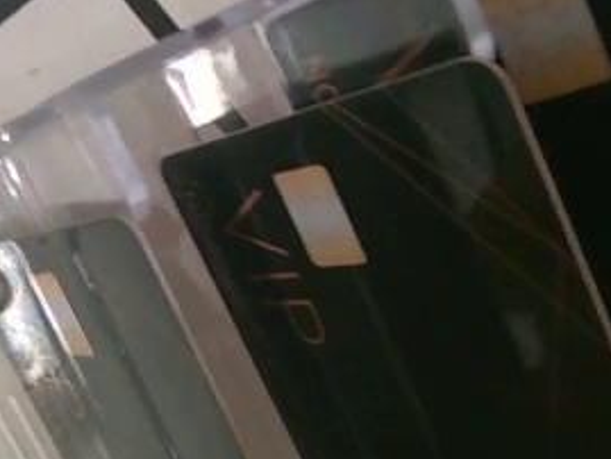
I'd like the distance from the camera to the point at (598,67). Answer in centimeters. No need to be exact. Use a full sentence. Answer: In camera coordinates, the point at (598,67) has a depth of 7 cm.
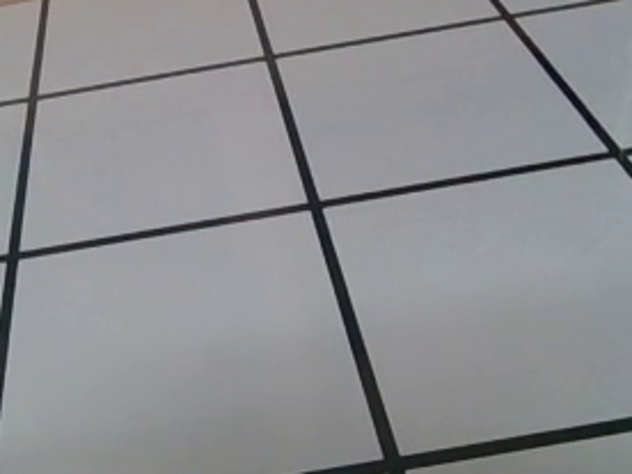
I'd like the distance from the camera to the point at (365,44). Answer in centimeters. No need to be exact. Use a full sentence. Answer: In camera coordinates, the point at (365,44) has a depth of 38 cm.
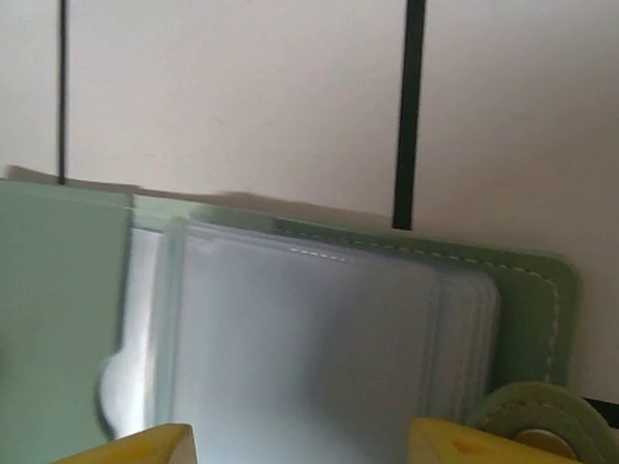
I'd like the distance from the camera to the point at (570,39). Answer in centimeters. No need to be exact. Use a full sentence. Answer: In camera coordinates, the point at (570,39) has a depth of 9 cm.
